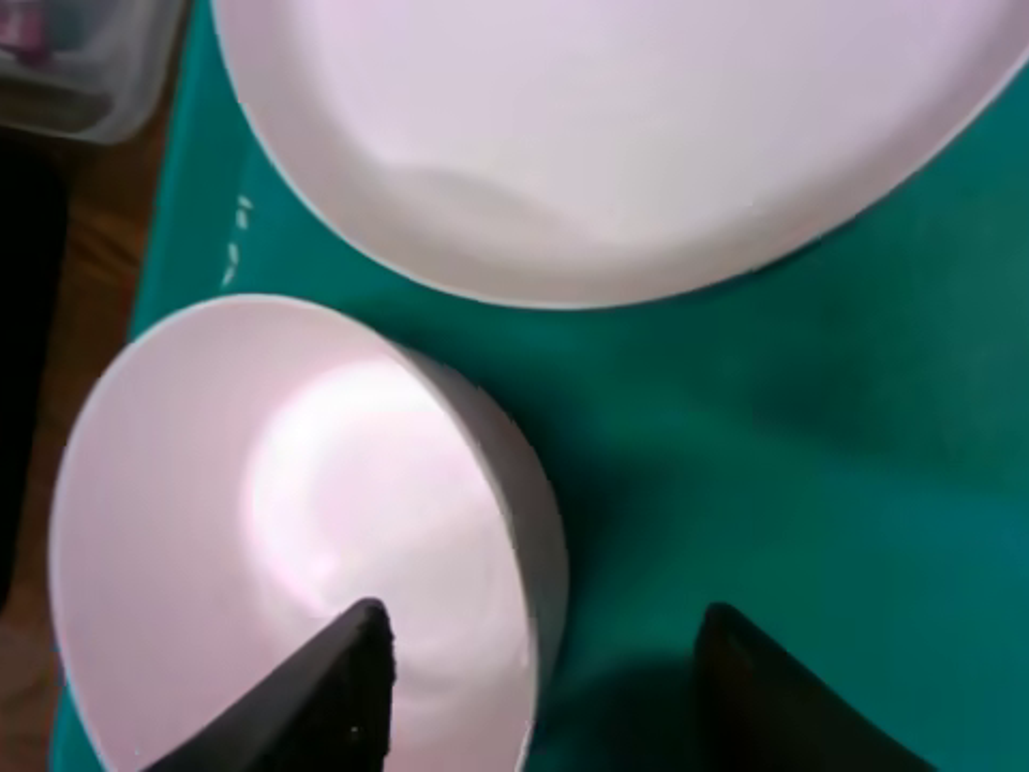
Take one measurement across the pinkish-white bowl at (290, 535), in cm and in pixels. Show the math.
Real size ≈ 11.6 cm
Edges: (52, 533), (560, 533)
Size in pixels = 560 - 52 = 508 px
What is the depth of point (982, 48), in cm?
11.7
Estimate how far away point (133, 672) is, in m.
0.16
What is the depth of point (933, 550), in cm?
13.3
